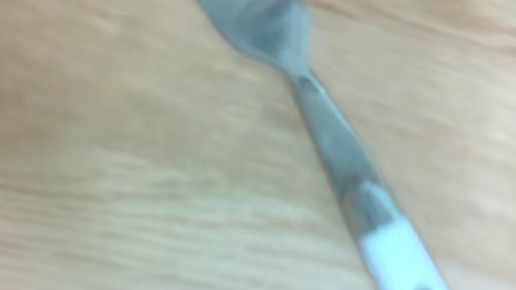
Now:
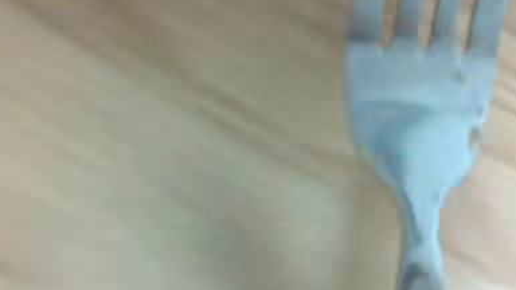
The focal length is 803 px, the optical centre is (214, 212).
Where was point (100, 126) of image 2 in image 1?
out of view
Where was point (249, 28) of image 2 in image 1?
out of view
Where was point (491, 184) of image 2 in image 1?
out of view
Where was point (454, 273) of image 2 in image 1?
[319, 21]
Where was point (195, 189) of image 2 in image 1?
out of view
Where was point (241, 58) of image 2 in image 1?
out of view
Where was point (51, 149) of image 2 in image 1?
out of view
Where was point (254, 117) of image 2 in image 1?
out of view
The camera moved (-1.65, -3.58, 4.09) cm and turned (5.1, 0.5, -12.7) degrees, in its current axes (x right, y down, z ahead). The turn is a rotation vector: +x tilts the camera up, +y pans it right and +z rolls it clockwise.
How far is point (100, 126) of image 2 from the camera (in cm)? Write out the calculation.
Match in image 1: out of view, so can't triangulate
Estimated depth ≈ 16.0 cm
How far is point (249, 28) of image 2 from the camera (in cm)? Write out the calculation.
Match in image 1: out of view, so can't triangulate
Estimated depth ≈ 16.2 cm
